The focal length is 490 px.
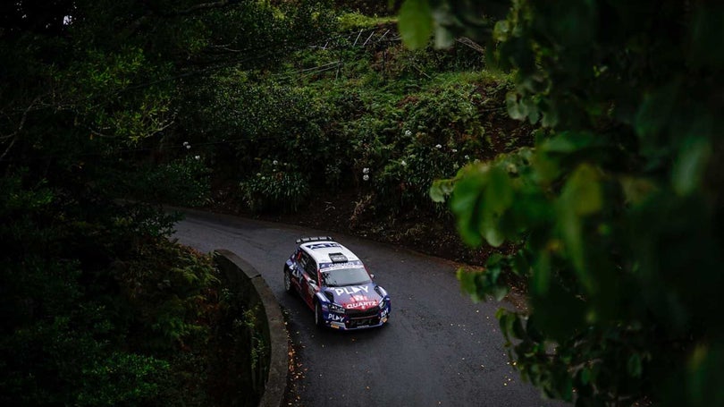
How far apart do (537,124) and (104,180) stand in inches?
516

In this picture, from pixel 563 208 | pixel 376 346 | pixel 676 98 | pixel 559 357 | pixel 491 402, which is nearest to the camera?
pixel 563 208

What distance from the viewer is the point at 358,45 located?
2458cm

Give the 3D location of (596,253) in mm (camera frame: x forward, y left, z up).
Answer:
(1028, -494, -105)

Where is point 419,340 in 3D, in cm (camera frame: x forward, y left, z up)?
(1105, -131, -310)

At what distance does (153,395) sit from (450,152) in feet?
40.7

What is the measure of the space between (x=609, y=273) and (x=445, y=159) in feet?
51.9

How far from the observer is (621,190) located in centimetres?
111

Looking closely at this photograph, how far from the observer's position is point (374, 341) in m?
11.0

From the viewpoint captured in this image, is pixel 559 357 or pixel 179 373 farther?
pixel 179 373

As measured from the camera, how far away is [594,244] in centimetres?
105

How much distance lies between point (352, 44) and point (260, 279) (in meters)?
15.5

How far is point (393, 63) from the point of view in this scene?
22.5 m

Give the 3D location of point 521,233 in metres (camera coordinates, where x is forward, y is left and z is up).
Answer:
(2.74, -0.90, -0.17)

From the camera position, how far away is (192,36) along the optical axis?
958cm

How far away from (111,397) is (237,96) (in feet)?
31.9

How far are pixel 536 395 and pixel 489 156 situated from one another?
354 inches

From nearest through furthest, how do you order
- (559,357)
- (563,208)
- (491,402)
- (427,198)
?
(563,208)
(559,357)
(491,402)
(427,198)

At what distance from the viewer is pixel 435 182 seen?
2.67 meters

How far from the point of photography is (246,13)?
10.8 metres

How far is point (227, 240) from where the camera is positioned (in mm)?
17062

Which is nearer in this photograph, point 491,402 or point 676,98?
point 676,98

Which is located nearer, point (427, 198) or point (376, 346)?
point (376, 346)
